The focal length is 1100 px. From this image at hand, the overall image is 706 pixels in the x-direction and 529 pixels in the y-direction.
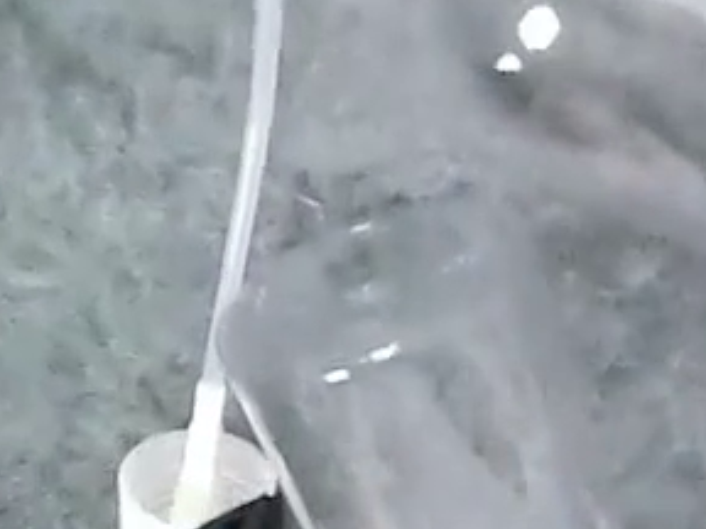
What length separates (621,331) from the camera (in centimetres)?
16.6

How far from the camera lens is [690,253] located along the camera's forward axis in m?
0.16

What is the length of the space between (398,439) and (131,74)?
0.223 ft

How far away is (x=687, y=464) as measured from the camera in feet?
0.57

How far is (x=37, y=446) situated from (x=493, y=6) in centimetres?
9.9

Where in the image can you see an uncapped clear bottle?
(440, 439)

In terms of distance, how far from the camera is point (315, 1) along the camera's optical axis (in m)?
0.15

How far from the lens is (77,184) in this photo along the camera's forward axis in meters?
0.16

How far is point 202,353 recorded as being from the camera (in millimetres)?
172

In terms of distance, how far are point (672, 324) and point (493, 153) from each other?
0.04m

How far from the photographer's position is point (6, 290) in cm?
17.0

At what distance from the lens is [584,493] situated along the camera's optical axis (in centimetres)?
17.7

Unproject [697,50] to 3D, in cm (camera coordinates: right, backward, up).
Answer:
(4.6, -15.0, 2.9)

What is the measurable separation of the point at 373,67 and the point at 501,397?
2.15 inches

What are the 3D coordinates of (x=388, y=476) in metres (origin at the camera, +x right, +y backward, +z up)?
(0.006, -0.178, -0.035)
